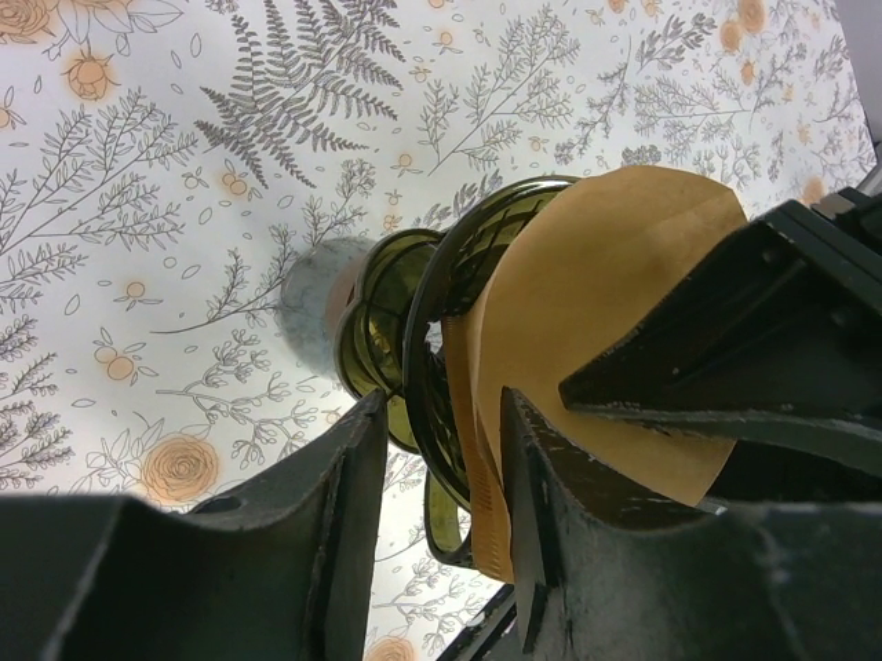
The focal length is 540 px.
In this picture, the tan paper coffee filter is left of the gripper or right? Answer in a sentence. Relative to the gripper, the tan paper coffee filter is on the right.
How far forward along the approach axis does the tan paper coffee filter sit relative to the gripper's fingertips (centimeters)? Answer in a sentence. Along the gripper's pointing direction, the tan paper coffee filter lies ahead of the fingertips by 4.0 cm.
